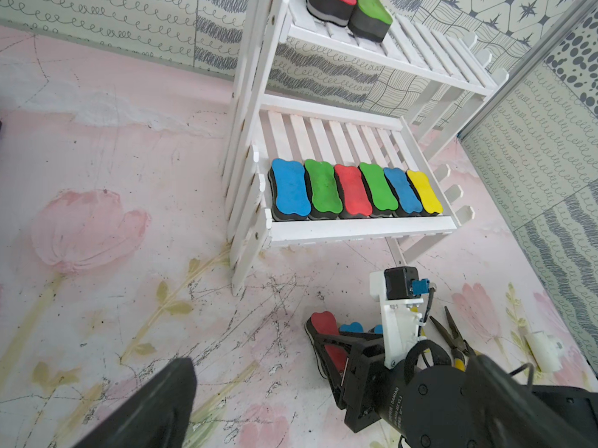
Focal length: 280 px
> In this picture, how far from the camera is the surface at column 517, row 303? Measure in centimeters.
55.8 centimetres
> how far away is the surface at column 473, row 363 from the camera in this shot
Measure in centimeters.
8.9 centimetres
> Which has the lower depth value, the surface at column 429, row 384 or the surface at column 3, row 408?
the surface at column 429, row 384
